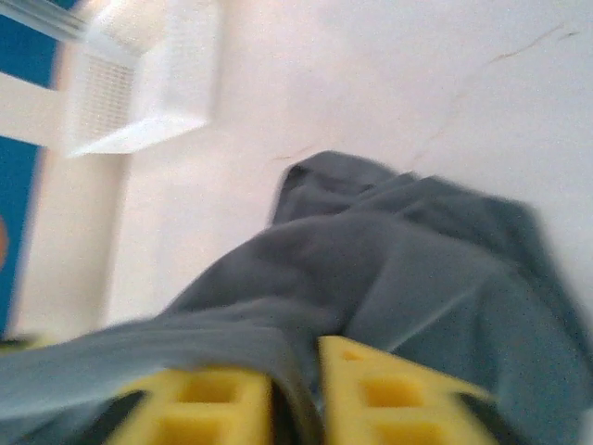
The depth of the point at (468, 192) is 10.9in.
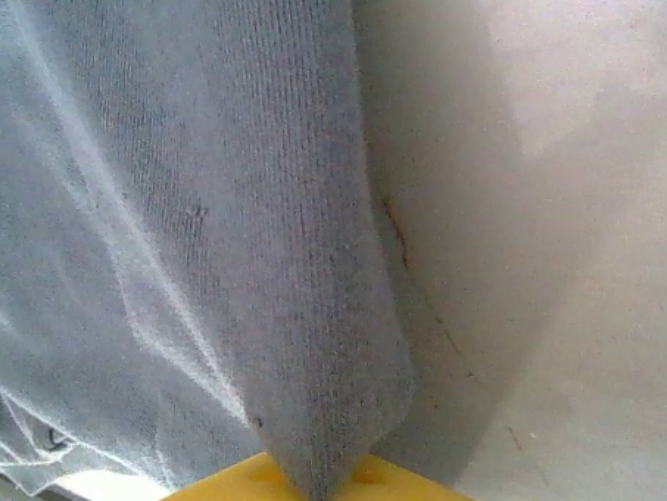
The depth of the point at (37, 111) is 5.0in.
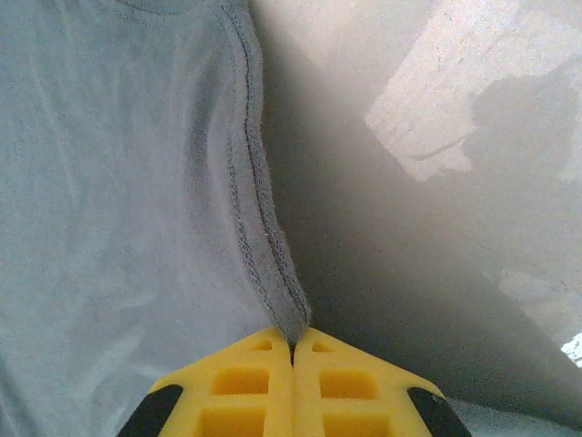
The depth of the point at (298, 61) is 5.8in.
